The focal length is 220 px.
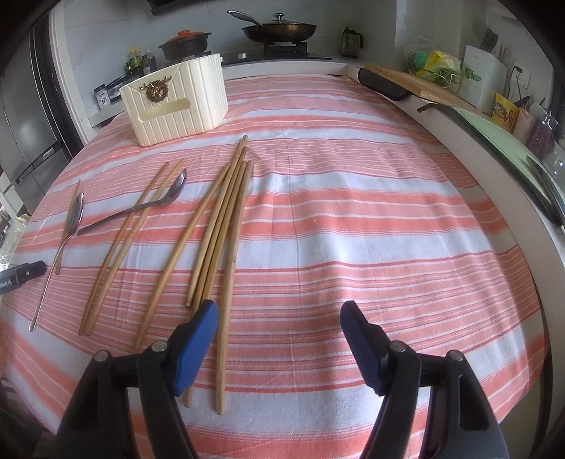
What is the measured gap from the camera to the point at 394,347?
0.07 meters

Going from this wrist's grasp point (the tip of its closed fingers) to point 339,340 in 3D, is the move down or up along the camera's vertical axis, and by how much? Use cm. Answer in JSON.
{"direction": "down", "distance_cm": 2.2}

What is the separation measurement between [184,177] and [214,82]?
0.677 ft

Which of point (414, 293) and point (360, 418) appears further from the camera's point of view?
point (414, 293)

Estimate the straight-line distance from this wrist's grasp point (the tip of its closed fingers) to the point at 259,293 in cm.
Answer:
2.0

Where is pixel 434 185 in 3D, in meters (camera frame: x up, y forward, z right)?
(0.069, 0.200, 0.183)

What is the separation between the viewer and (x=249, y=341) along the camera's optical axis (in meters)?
0.12

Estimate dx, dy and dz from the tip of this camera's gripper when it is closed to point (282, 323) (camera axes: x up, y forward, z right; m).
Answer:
(-0.013, 0.000, 0.001)

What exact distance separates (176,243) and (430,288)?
209 mm

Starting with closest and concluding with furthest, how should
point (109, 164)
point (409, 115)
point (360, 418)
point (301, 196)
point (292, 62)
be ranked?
1. point (360, 418)
2. point (301, 196)
3. point (109, 164)
4. point (409, 115)
5. point (292, 62)

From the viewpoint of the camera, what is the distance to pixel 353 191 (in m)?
0.20

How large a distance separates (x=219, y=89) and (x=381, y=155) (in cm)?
27.9

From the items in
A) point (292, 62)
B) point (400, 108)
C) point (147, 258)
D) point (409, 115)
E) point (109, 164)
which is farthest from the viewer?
point (292, 62)

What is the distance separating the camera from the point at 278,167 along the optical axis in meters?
0.23

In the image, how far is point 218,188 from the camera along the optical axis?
8.30 inches

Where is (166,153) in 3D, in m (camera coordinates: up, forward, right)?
(0.133, 0.269, -0.165)

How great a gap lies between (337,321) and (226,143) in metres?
0.26

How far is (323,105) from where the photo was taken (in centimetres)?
34.3

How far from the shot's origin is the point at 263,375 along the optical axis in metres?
0.11

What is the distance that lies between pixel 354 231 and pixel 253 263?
0.08 meters

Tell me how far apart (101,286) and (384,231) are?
25.6cm

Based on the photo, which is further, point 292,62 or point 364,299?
point 292,62

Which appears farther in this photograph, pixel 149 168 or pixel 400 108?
pixel 400 108

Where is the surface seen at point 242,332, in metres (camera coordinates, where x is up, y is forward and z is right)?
(-0.055, 0.127, -0.023)

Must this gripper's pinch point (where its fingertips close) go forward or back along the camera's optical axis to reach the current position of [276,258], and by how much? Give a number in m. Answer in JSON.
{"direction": "forward", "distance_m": 0.030}

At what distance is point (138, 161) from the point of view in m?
0.27

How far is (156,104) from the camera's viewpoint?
0.24 metres
